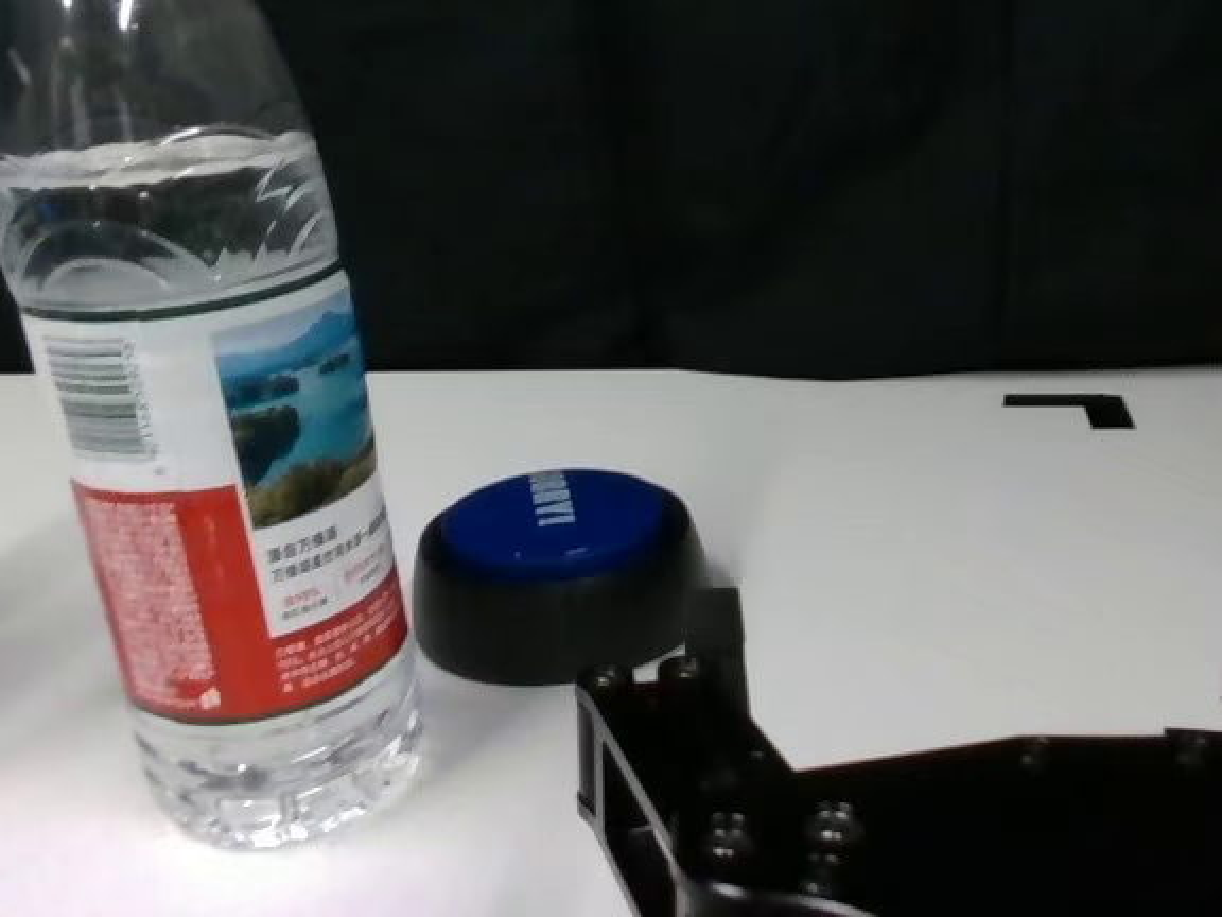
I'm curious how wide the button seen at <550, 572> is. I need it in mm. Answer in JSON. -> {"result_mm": 81}
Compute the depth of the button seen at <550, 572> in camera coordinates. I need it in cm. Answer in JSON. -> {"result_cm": 34.2}
